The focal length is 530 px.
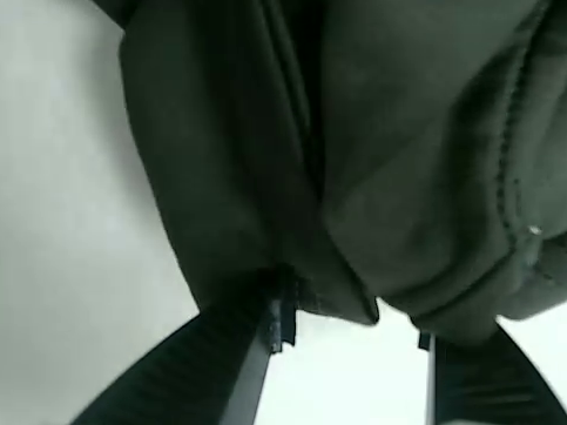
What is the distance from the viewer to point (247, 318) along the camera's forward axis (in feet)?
0.371

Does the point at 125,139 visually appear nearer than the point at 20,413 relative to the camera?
Yes

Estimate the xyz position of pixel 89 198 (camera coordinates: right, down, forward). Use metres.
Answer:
(-0.043, -0.003, 0.123)

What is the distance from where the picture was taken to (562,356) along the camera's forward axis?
0.126m

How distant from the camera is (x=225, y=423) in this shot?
87mm

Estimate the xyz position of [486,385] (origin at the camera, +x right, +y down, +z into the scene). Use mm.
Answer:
(34, 29, 87)

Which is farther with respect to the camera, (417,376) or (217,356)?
(417,376)

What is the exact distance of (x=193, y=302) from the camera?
131 mm

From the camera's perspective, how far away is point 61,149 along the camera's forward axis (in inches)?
4.72

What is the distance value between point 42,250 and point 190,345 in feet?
0.160

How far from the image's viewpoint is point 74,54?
0.112 meters

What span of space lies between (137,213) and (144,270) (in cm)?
1.5

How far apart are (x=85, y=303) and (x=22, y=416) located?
4.2 centimetres

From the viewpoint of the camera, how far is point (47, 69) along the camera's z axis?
114mm

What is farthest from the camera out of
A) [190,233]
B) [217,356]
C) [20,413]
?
[20,413]

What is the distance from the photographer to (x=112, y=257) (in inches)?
5.05

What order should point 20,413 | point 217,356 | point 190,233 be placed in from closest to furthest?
point 217,356, point 190,233, point 20,413

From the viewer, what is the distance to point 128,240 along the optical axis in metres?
0.126

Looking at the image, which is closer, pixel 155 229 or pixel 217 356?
pixel 217 356

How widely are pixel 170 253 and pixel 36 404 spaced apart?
6.0 centimetres

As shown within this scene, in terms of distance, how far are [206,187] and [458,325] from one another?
0.060 metres

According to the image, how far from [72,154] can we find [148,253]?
2.7cm

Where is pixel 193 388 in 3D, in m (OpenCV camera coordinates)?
(-0.015, 0.030, 0.092)
